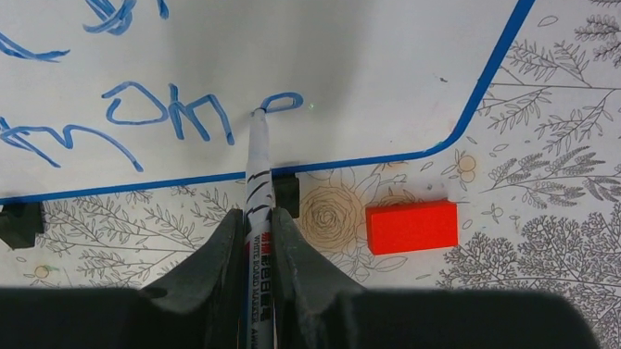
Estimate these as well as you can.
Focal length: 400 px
Not the pixel distance, the real one: how far is the whiteboard at 74,61 from the red block at 410,228 (m)? The actual distance between the whiteboard at 74,61 and the red block at 410,228 is close to 0.191 m.
If I'm looking through this camera, how far away is the red block (m)? As far as I can tell, the red block is 0.230 m from the camera.
Compute the real length of the red block. In m, please. Measured end to end, the red block is approximately 0.051 m.
Can you estimate how wide the red block actually is (m)? For the red block, the width is 0.027 m.
The whiteboard — depth (m)? The whiteboard lies at roughly 0.146 m from the camera.
